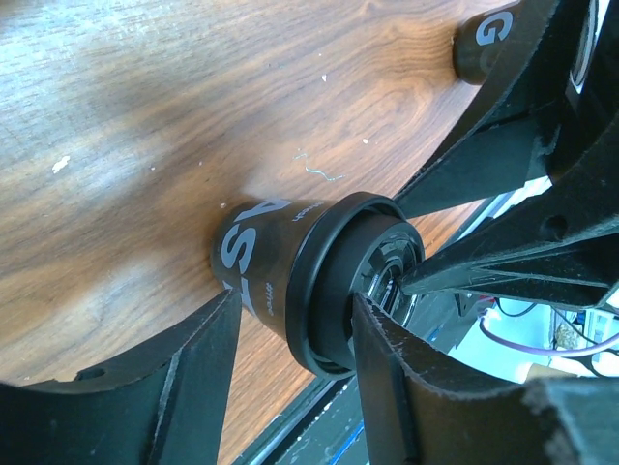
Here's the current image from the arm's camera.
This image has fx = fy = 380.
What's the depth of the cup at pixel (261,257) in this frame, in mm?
172 mm

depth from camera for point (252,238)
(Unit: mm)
184 mm

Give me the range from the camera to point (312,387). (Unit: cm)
32.1 cm

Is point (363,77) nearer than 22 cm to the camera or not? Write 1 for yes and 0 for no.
0

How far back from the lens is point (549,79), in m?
0.132 m

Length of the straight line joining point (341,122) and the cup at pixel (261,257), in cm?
15.3 cm

